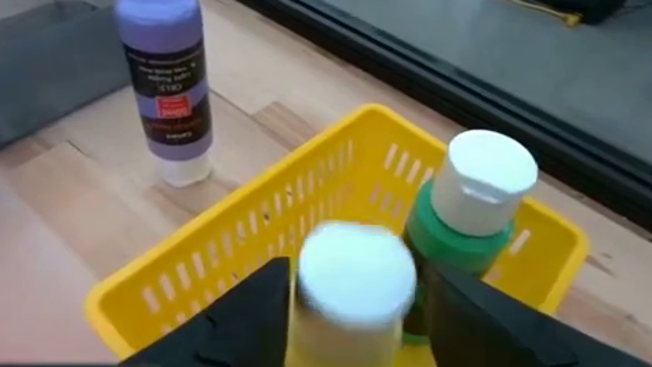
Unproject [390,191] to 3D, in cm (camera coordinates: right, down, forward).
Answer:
(3.3, 0.4, 22.9)

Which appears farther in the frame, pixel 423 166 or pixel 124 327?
pixel 423 166

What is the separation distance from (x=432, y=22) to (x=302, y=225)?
224.9 cm

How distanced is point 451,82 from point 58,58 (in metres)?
0.24

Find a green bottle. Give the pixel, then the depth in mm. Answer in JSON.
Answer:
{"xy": [469, 211], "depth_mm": 136}

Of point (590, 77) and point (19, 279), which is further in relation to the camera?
point (590, 77)

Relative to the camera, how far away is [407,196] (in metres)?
0.22

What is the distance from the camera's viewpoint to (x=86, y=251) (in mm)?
212

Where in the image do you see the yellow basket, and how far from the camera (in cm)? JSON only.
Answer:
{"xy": [219, 247], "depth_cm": 17.2}

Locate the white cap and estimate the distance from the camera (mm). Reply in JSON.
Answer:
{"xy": [354, 273], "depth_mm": 103}

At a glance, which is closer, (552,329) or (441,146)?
(552,329)

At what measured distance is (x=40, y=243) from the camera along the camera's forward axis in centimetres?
21.2

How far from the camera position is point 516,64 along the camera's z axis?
2.07 m

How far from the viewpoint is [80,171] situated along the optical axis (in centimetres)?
24.4

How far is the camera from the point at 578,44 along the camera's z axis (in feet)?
7.35

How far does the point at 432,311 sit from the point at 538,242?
0.379ft

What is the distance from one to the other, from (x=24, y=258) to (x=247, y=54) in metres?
0.20

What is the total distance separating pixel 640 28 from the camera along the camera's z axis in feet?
7.94

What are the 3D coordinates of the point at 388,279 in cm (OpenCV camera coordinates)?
(1.4, 2.2, 10.3)

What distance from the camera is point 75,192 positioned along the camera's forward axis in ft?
0.77
